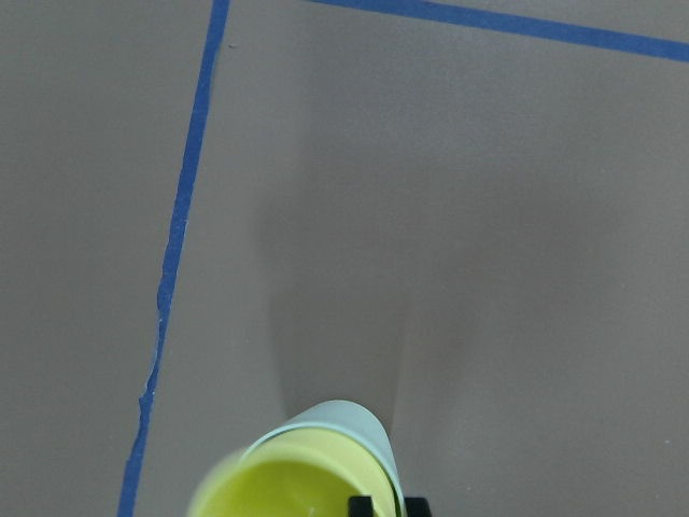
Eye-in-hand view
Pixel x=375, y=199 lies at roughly 29.1 centimetres from the camera.
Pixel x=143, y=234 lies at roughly 30.4 centimetres from the camera.
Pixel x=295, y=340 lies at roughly 29.8 centimetres from the camera.
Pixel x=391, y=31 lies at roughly 28.7 centimetres from the camera.
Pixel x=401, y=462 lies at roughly 29.6 centimetres from the camera.
